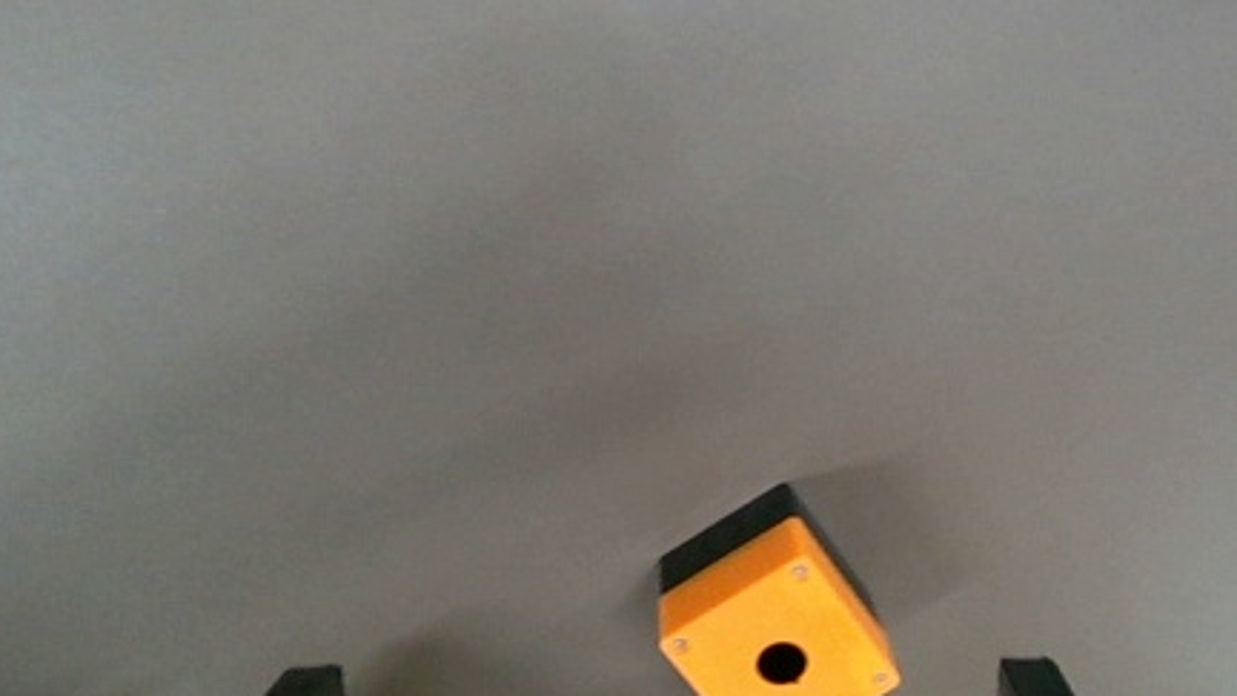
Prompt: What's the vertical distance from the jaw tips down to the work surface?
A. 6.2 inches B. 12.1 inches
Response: B.

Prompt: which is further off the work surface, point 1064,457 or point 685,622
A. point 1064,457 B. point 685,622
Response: B.

